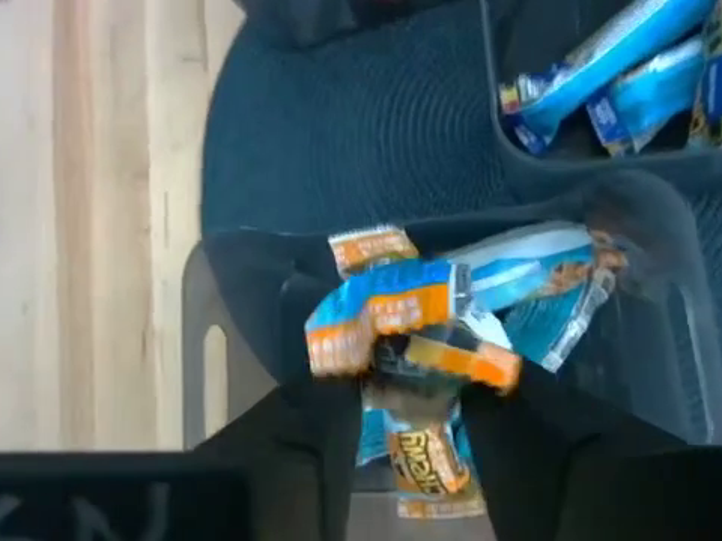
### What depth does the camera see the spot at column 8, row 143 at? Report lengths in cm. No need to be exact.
About 36 centimetres.

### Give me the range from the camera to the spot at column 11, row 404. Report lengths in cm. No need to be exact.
32 centimetres or so.

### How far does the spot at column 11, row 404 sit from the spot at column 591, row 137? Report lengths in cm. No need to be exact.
Roughly 38 centimetres.

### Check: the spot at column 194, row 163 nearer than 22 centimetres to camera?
Nope

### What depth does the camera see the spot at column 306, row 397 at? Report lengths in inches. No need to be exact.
It's about 3 inches away.

